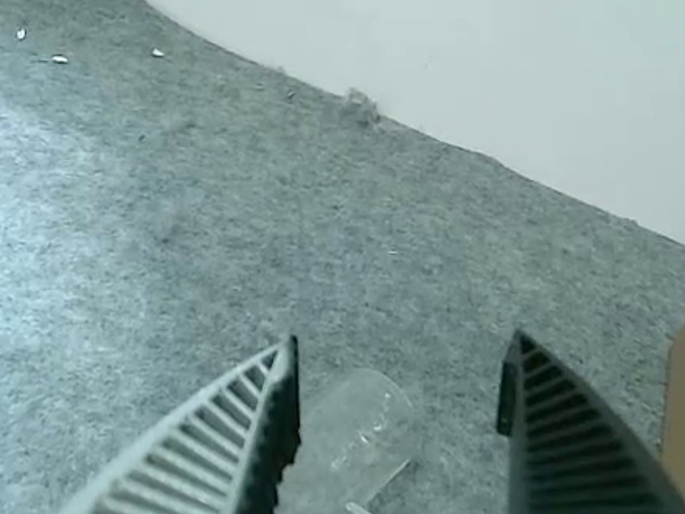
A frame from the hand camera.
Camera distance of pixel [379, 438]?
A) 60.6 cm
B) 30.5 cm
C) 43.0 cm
B)
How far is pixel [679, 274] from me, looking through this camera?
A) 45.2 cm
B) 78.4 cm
A)
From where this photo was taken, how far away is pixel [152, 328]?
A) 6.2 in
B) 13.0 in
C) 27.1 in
B)
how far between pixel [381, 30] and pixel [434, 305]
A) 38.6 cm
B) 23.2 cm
B)
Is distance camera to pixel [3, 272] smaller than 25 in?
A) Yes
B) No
A)
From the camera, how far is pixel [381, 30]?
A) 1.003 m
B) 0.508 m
B)
